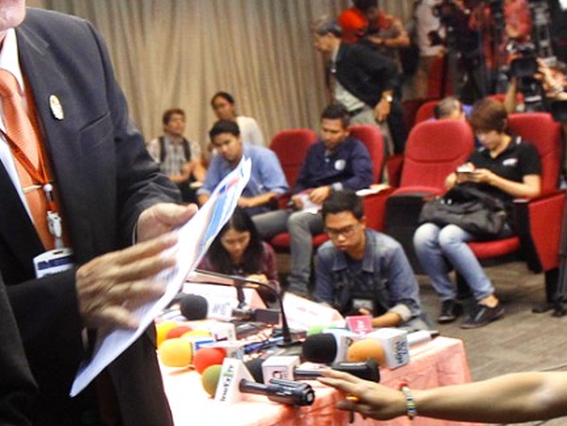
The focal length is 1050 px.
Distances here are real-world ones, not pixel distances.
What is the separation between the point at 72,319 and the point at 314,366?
1.26 m

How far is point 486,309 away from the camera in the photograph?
20.1 ft

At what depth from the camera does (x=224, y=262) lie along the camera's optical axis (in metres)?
4.99

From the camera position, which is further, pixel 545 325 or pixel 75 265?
pixel 545 325

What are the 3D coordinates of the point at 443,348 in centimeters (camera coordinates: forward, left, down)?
(268, -40, 34)

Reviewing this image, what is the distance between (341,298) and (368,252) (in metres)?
0.26

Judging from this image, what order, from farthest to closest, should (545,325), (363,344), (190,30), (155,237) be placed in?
(190,30)
(545,325)
(363,344)
(155,237)

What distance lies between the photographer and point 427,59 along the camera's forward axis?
36.4 ft

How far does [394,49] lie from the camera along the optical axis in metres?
10.5

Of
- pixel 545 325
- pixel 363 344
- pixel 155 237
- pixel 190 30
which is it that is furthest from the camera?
pixel 190 30

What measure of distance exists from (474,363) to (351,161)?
2422 millimetres

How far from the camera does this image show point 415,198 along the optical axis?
273 inches

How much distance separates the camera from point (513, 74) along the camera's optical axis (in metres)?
7.18

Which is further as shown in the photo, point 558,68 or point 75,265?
point 558,68

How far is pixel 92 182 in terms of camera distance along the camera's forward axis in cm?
144

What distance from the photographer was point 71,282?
1234 millimetres

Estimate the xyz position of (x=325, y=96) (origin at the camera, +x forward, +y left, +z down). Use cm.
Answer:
(1150, -45, -126)

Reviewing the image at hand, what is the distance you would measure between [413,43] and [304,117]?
1361 millimetres

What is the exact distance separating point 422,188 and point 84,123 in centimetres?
575

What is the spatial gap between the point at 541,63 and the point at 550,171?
644 millimetres

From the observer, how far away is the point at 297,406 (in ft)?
7.59

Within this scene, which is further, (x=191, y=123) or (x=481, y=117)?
(x=191, y=123)

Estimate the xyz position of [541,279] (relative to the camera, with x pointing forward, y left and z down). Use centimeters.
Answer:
(704, -170, 45)
